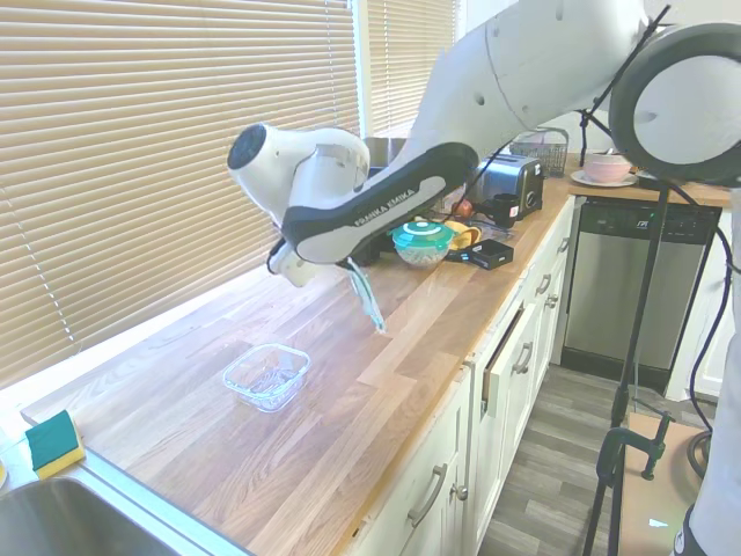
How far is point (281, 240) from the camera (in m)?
0.703
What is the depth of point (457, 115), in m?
0.430
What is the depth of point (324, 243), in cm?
53.7
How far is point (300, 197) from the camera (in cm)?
54.5
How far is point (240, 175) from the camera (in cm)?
57.9
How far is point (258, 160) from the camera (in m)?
0.561
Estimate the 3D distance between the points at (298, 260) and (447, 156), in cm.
36.1
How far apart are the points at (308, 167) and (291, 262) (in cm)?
20.1
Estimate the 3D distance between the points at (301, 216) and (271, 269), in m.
0.214
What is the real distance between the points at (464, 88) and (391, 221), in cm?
15.8
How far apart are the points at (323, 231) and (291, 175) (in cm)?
12.0
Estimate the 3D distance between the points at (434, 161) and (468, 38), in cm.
11.5
